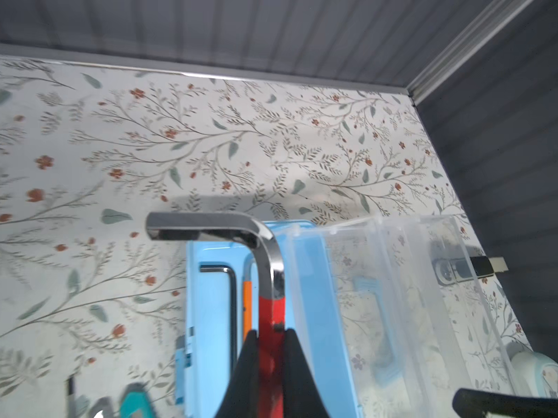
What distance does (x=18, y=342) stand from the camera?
0.208m

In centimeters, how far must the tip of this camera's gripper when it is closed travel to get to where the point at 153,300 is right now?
21.9

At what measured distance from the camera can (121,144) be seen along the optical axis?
30.4cm

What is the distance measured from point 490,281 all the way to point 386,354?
30.6cm

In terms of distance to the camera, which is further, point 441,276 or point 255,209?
point 441,276

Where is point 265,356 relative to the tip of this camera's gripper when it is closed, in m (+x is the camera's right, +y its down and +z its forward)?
(0.000, -0.003, -0.012)

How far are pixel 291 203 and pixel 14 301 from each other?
0.329 meters

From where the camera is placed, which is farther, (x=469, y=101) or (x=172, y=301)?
(x=469, y=101)

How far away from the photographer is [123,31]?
34.6cm

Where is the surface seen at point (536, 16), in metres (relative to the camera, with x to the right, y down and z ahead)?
(0.473, -0.332, 0.452)

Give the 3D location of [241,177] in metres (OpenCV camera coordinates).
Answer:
(-0.058, -0.044, 0.353)

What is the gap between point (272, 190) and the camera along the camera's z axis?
366 millimetres

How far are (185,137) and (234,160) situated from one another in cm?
7.7

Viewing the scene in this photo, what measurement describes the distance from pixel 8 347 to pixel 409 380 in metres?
0.466

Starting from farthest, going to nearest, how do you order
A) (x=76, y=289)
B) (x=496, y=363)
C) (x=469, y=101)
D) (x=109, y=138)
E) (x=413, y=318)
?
(x=469, y=101) → (x=496, y=363) → (x=413, y=318) → (x=109, y=138) → (x=76, y=289)

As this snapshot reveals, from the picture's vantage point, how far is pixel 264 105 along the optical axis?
422 millimetres

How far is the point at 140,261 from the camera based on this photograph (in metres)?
0.267

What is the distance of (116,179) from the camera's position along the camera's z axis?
0.287 m

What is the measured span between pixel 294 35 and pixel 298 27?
0.044 ft

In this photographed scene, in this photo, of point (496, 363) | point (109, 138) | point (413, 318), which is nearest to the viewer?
point (109, 138)

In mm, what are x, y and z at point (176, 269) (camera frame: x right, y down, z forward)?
(-124, 69, 277)

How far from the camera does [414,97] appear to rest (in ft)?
2.138

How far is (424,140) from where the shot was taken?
56.7 centimetres

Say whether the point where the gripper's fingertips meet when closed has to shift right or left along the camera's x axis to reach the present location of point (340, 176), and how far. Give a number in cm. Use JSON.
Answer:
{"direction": "right", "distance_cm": 11.4}

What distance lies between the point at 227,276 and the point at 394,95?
1.849 ft

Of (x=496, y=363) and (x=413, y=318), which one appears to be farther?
(x=496, y=363)

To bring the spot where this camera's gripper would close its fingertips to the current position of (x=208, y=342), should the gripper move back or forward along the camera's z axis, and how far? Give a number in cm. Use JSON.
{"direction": "forward", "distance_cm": 16.8}
